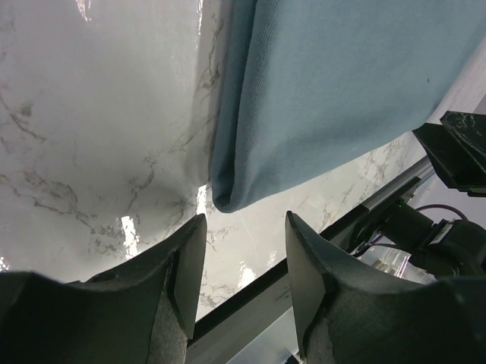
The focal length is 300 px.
Say how far the tool tip is from the cloth at (x=329, y=79).
a) 12.6 cm
b) 7.9 cm
c) 5.0 cm
d) 19.9 cm
b) 7.9 cm
